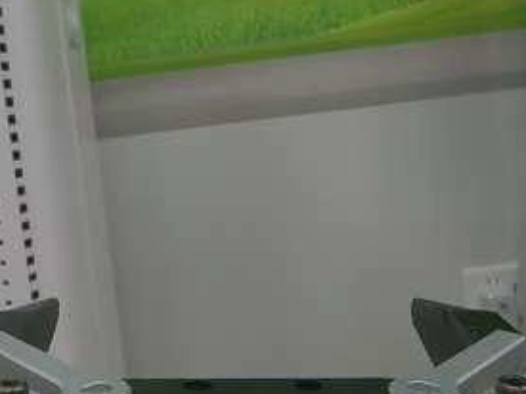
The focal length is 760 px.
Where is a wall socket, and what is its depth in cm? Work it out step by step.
Pixel: (490, 287)
Edges: (463, 294), (517, 294)
Apparent size = 517 - 463 = 54 px
Physical size: about 7.7 cm
Depth = focal length * physical size / apparent size = 760 * 7.7 / 54 = 108.4 cm
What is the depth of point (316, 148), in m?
1.11
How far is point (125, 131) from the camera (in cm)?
111.3
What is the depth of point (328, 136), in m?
1.11
